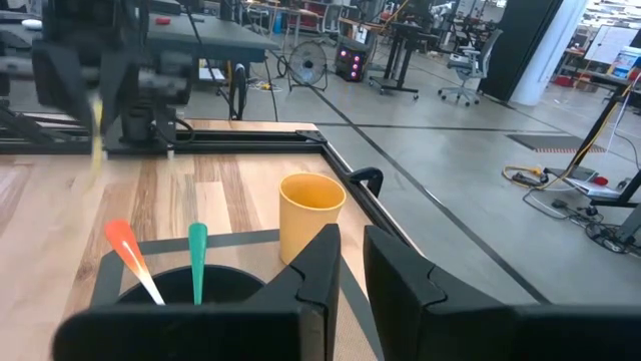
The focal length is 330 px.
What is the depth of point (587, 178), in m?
2.823
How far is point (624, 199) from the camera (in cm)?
251.8
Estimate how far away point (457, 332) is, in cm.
4.8
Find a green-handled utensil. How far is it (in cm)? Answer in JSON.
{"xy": [196, 229], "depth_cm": 30.3}
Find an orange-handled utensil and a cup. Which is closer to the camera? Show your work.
Orange-handled utensil: pixel (121, 237), depth: about 27.6 cm
Cup: pixel (312, 194), depth: about 42.2 cm
Compare the depths: 27.6 < 42.2
Closer to the camera: orange-handled utensil
